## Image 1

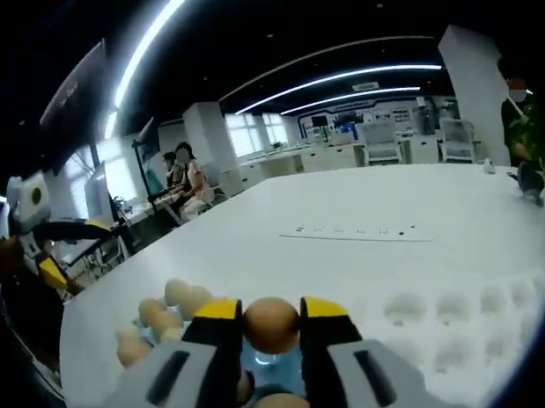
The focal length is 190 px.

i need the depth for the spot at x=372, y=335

The distance from the camera to the spot at x=372, y=335 is 12.1 centimetres.

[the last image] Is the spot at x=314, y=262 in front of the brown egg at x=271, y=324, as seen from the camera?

No.

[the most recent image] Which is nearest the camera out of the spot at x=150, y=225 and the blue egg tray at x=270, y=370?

Depth-wise, of the spot at x=150, y=225 and the blue egg tray at x=270, y=370, the nearer is the blue egg tray at x=270, y=370.

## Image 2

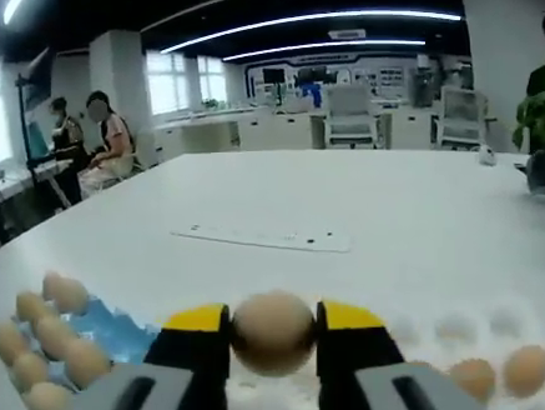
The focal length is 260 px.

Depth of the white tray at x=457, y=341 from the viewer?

The camera sees the white tray at x=457, y=341 at a depth of 16.8 centimetres.

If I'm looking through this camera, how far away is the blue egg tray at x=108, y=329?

The blue egg tray at x=108, y=329 is at a depth of 19.9 centimetres.

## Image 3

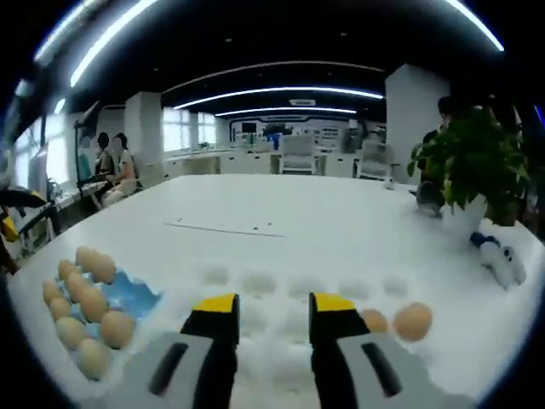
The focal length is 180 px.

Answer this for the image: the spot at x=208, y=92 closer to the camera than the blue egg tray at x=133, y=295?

No.

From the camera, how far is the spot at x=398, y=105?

Relative to the camera, the spot at x=398, y=105 sits at a depth of 220.0 centimetres.

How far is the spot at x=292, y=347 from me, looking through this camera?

The distance between the lens and the spot at x=292, y=347 is 12.9 centimetres.

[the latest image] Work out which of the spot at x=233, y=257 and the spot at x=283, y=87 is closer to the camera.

Of the spot at x=233, y=257 and the spot at x=283, y=87, nearest the camera position is the spot at x=233, y=257.

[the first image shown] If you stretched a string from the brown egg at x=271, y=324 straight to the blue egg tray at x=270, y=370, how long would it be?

Straight-line distance, the brown egg at x=271, y=324 to the blue egg tray at x=270, y=370: 6.4 centimetres.

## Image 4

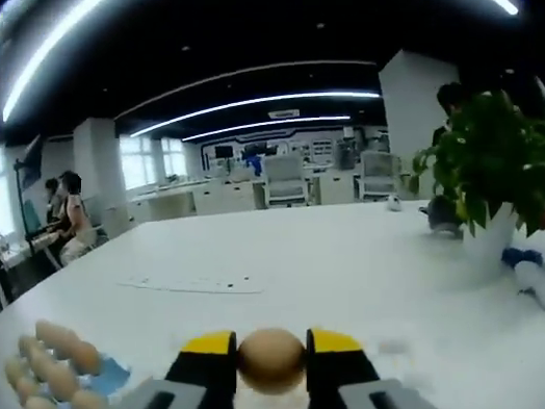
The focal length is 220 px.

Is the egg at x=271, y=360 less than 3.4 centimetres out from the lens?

No.

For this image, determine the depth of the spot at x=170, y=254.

The distance between the lens and the spot at x=170, y=254 is 53.6 centimetres.

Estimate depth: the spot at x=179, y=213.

Along the camera's viewing axis, the spot at x=179, y=213 is 341.6 centimetres out.

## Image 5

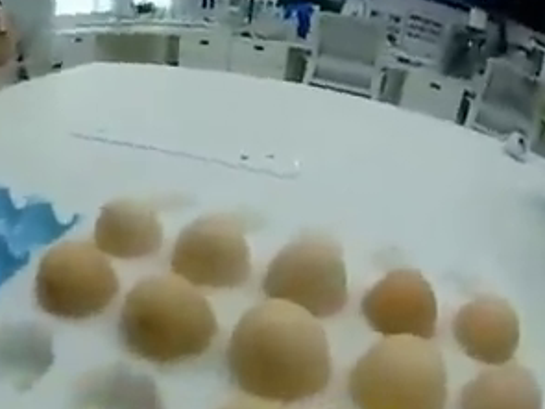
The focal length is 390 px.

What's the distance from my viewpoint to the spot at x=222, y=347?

Along the camera's viewing axis, the spot at x=222, y=347 is 15.4 centimetres out.

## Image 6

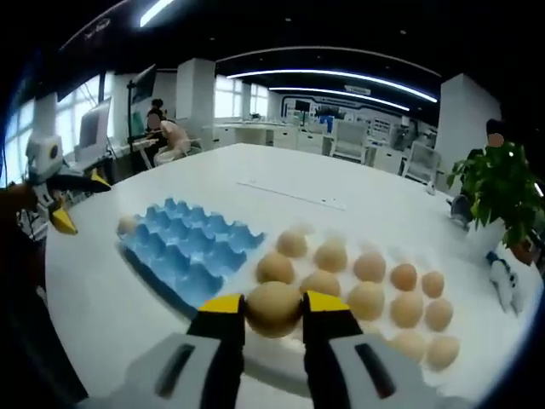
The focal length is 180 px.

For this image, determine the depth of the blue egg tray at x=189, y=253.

Looking through the camera, the blue egg tray at x=189, y=253 is about 21.1 centimetres away.

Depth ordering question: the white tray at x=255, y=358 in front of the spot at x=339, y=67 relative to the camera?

Yes.

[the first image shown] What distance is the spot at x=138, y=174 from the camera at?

The estimated depth of the spot at x=138, y=174 from the camera is 346.8 centimetres.

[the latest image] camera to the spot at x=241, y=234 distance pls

The spot at x=241, y=234 sits 25.9 centimetres from the camera.

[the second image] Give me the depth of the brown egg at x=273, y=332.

The brown egg at x=273, y=332 is at a depth of 10.1 centimetres.

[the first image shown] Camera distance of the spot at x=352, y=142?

The spot at x=352, y=142 is at a depth of 225.3 centimetres.

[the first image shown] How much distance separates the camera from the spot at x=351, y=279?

The distance between the camera and the spot at x=351, y=279 comes out to 20.4 centimetres.

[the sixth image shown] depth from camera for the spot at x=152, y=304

The depth at the spot at x=152, y=304 is 15.6 centimetres.

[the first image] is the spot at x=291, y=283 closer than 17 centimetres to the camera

No.

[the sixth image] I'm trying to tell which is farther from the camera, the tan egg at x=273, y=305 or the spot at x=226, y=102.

Between the tan egg at x=273, y=305 and the spot at x=226, y=102, the object deeper in the scene is the spot at x=226, y=102.

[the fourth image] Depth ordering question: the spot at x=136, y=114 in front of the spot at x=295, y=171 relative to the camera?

No.

